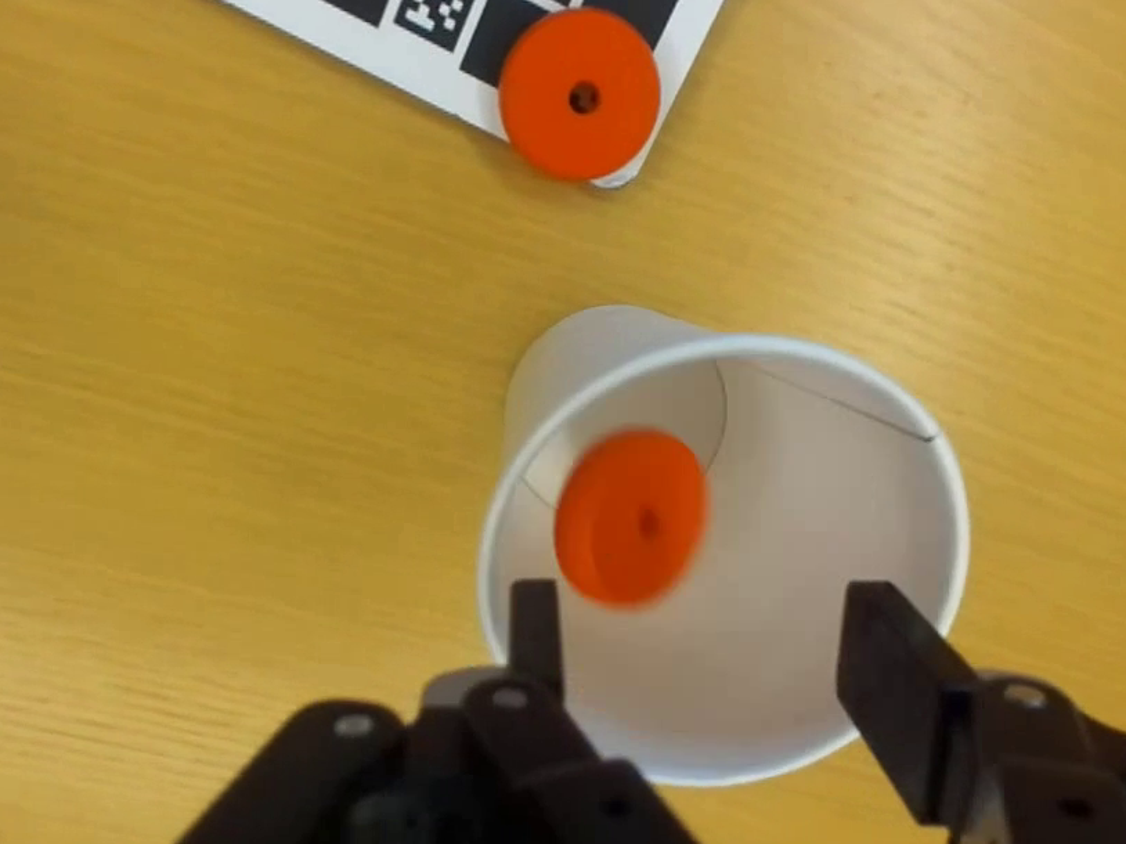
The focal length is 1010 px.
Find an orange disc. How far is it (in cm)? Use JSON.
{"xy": [581, 74], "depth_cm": 23.0}
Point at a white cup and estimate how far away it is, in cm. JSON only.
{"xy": [760, 721], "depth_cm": 21.1}
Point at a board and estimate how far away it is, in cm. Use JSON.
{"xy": [428, 43], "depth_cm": 23.5}
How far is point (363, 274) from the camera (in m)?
0.260
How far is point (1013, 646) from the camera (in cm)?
32.4
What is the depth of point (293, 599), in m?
0.292
